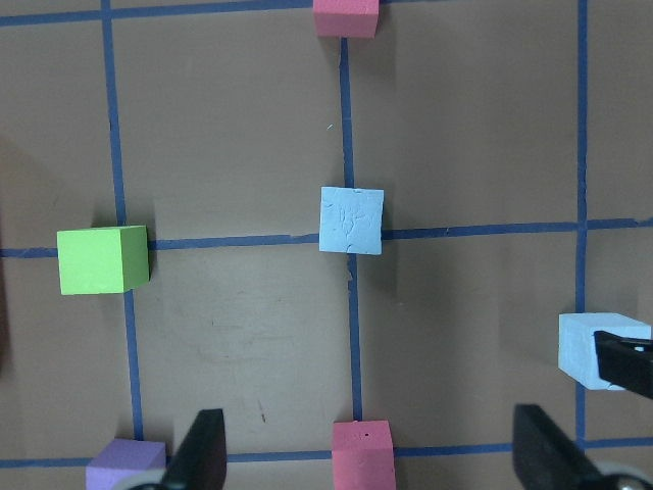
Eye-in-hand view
Q: Along the approach vector, what's the offset from the TCP to the block at (100, 259) in inches?
A: 11.5 in
Q: how far is the block at (100, 259) off the gripper centerline, left or right in inches?
A: 9.2 in left
Q: Which one, up or down in the camera frame, makes the tool point straight at the block at (100, 259)?
A: up
